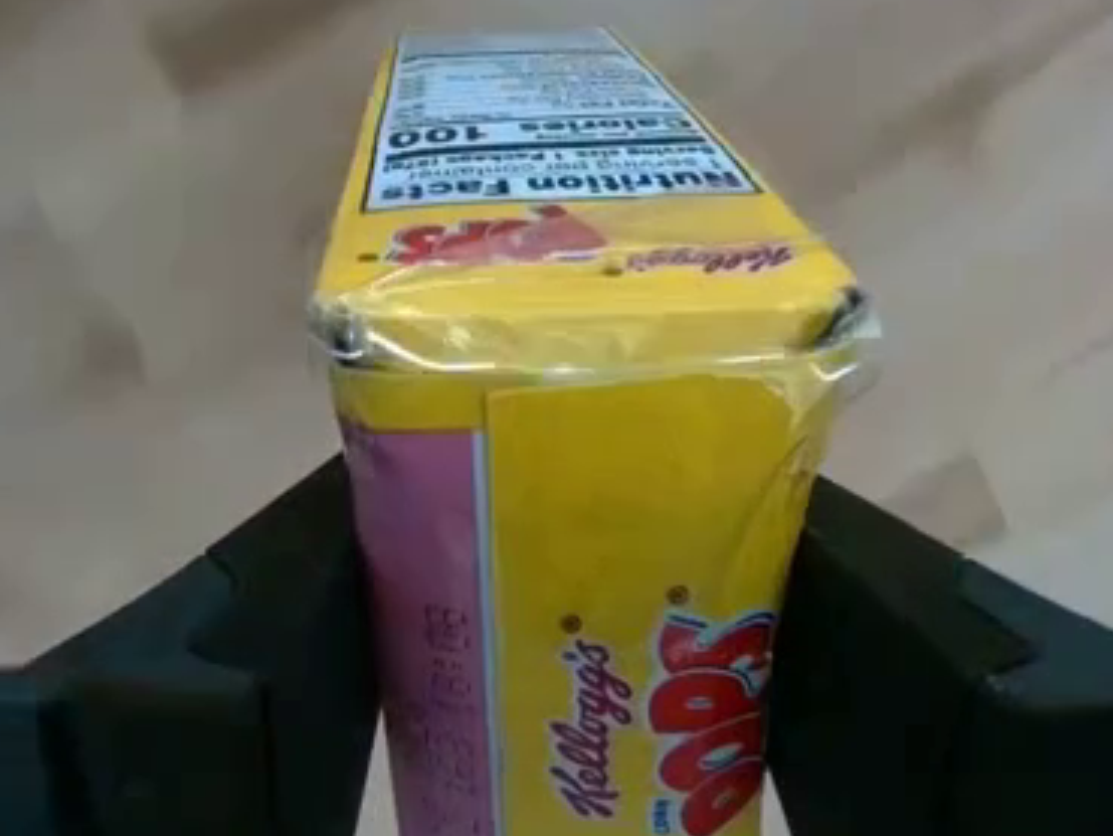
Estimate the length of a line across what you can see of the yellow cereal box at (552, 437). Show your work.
Real size ≈ 3.7 cm
Endpoints: (345, 437), (821, 437)
Size in the image = 821 - 345 = 476 px
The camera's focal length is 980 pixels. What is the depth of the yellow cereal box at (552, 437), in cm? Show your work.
Depth = focal length · real size / size in the image = 980 · 3.7 / 476 = 7.6 cm
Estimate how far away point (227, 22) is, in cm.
22.0
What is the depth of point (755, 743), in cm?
8.5
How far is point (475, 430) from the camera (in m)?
0.07
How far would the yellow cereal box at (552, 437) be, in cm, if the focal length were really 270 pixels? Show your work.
Depth = focal length · real size / size in the image = 270 · 3.7 / 476 = 2.1 cm
